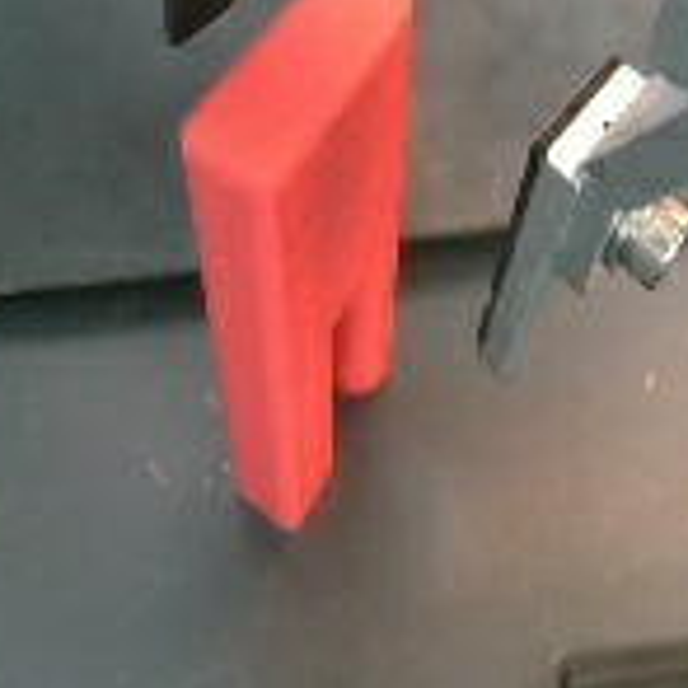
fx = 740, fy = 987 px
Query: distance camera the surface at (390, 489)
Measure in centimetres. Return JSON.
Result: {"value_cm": 22.1}
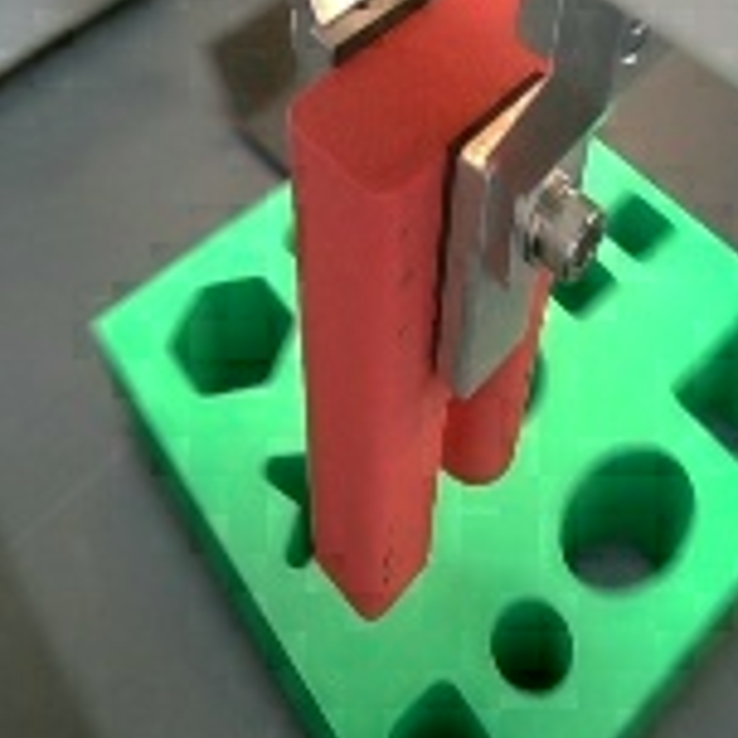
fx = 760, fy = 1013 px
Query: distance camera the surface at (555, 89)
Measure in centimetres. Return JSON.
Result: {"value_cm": 10.7}
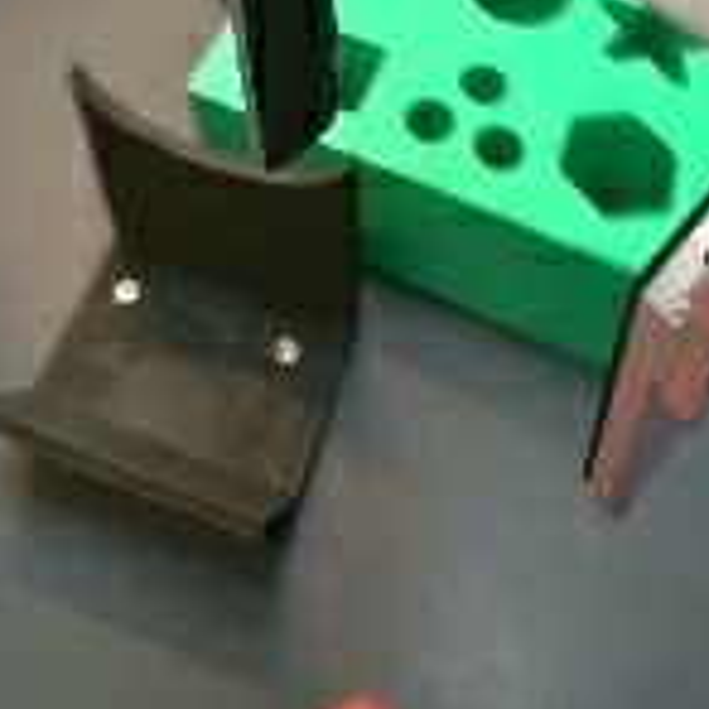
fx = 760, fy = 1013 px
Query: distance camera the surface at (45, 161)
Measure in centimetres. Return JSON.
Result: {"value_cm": 39.5}
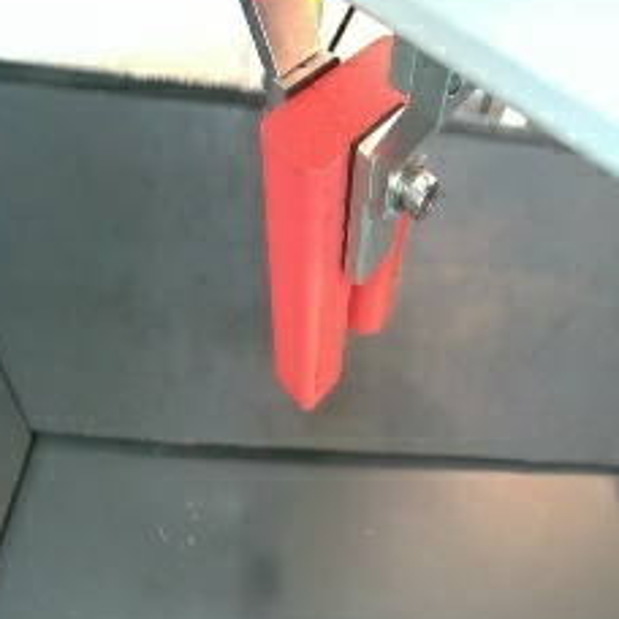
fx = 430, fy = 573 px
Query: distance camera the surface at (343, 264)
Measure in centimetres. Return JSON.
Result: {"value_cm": 15.0}
